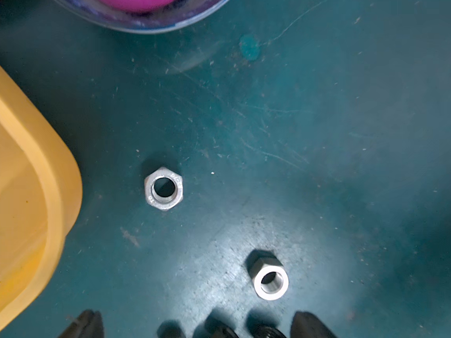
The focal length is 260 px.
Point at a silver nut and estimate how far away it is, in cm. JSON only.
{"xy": [158, 201], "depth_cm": 16.3}
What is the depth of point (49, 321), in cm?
17.8
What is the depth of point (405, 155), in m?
0.183
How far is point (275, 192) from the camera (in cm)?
17.8
